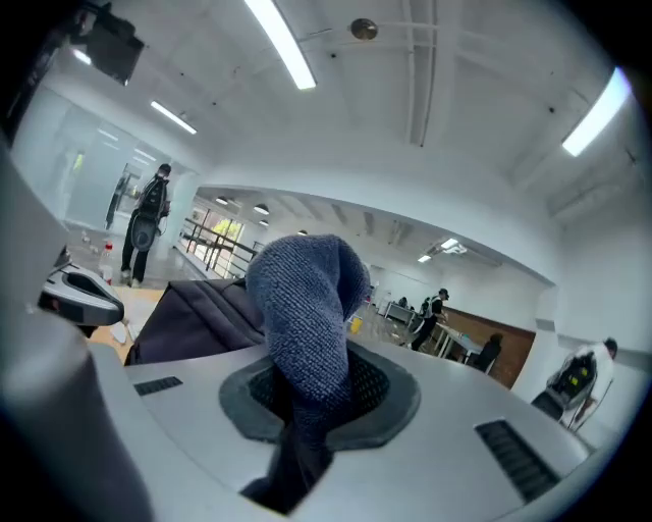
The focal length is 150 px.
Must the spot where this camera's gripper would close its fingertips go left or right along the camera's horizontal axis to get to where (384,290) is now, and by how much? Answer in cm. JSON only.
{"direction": "right", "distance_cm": 205.6}

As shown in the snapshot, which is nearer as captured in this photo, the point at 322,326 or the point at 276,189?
the point at 322,326

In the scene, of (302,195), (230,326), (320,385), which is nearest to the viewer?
(320,385)

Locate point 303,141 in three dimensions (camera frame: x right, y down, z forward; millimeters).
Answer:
(-383, -2157, 2412)

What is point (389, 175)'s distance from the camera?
1.917 metres

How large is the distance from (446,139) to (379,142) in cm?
100.4

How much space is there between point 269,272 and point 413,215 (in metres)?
2.119

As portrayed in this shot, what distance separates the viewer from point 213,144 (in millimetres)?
3129

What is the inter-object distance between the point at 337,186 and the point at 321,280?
233.7 cm

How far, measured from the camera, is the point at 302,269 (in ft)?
0.225

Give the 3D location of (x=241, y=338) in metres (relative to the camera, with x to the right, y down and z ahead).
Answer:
(-0.088, 0.086, 0.143)

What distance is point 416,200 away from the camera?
5.794ft

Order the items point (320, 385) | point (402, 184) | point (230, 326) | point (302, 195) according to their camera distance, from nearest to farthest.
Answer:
point (320, 385) → point (230, 326) → point (402, 184) → point (302, 195)

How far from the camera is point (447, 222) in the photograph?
1.597 m

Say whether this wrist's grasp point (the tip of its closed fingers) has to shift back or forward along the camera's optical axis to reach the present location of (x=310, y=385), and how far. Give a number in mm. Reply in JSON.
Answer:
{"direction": "back", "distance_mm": 50}

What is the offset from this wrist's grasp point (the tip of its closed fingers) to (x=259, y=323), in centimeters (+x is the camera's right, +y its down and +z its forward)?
(-6.9, 2.3, 5.9)

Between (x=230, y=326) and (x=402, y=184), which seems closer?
(x=230, y=326)

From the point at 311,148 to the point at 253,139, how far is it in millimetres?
1748

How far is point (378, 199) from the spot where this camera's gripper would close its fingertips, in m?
2.142

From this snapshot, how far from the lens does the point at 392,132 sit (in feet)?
6.343

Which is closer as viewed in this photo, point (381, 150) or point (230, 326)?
point (230, 326)

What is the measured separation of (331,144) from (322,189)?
35.00 inches

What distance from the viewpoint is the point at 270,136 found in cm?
268.8

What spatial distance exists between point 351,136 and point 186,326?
297.9cm

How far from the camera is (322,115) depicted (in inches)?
82.60

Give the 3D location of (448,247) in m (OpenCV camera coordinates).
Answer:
(3.016, -0.281, 3.129)

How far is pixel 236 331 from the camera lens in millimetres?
148
